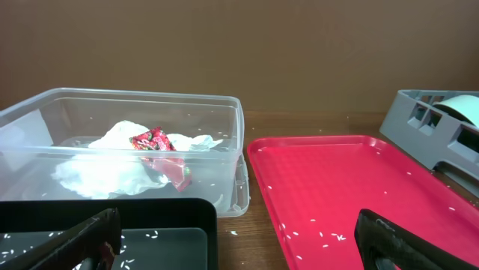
Operator: Would the gripper have to move left or right to meet the red snack wrapper?
Robot: left
Operator: Determine the axial distance between the fingertips and the red snack wrapper. Give it in centimetres.
Robot: 27.9 centimeters
